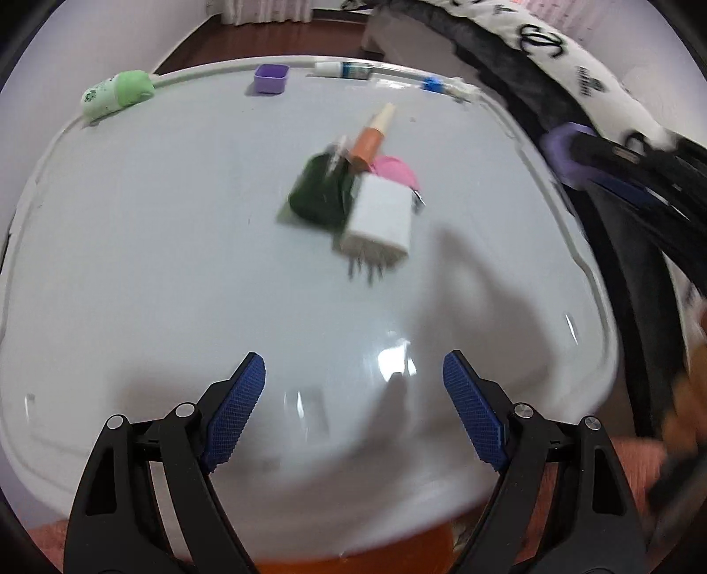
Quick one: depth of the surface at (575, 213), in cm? about 24.2 cm
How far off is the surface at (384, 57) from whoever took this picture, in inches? about 38.5 in
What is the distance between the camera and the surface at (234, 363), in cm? about 12.6 cm
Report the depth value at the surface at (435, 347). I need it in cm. about 15.4 cm
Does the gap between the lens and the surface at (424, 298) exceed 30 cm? no
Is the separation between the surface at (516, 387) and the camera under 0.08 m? no
